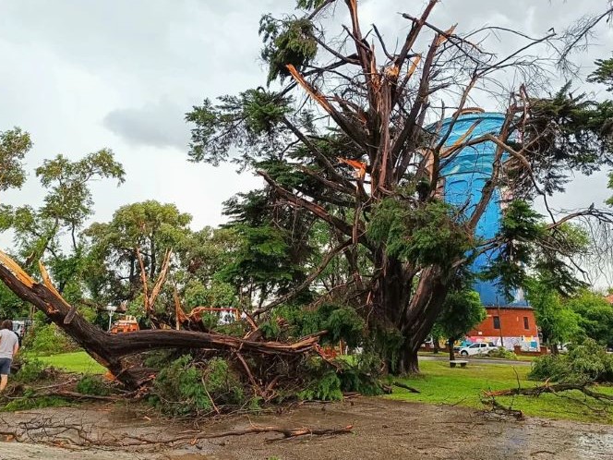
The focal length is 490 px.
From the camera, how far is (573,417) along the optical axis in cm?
838

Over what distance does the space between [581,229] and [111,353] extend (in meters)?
11.7

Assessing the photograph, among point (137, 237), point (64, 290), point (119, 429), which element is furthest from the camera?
point (137, 237)

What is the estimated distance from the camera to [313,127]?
17.5 metres

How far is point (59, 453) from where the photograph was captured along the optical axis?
168 inches

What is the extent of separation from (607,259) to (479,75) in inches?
237

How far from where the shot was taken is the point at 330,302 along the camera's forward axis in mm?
12782

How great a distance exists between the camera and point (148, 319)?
998cm

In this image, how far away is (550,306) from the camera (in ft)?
132

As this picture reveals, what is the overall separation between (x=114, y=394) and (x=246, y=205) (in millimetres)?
8282

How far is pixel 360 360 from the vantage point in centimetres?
1149

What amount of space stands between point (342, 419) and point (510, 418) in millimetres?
2684

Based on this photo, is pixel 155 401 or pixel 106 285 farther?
pixel 106 285

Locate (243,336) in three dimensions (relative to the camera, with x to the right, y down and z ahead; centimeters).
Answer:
(-135, 228, 1041)

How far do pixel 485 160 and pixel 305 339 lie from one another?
37.9 ft

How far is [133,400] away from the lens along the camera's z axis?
8.48m

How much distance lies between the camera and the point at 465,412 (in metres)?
8.70

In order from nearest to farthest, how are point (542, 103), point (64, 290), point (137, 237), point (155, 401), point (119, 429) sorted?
point (119, 429)
point (155, 401)
point (542, 103)
point (64, 290)
point (137, 237)

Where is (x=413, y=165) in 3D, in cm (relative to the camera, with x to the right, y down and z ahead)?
(367, -222, 1706)

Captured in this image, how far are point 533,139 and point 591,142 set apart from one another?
1531 millimetres

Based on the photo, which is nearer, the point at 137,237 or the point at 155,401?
the point at 155,401

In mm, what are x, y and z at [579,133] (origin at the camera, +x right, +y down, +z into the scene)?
(7697, -2726, 14132)

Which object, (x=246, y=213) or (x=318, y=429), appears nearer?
(x=318, y=429)
